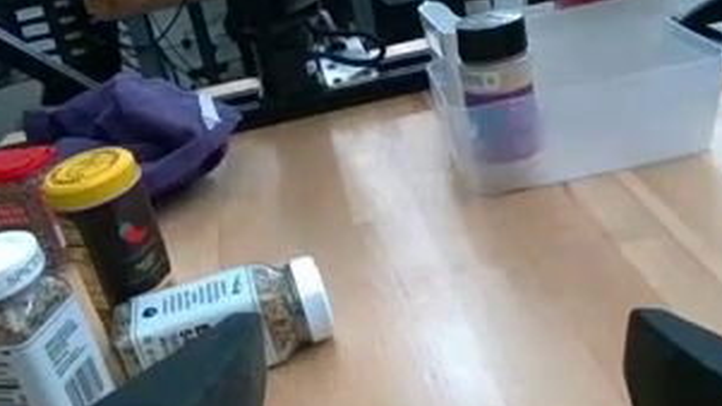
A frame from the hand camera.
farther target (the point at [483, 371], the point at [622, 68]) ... point at [622, 68]
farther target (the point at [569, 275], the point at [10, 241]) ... point at [569, 275]
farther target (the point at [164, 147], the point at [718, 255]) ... point at [164, 147]
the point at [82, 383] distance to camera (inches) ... 14.4
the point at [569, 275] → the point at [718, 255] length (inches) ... 3.2
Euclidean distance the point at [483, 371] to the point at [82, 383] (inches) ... 7.5
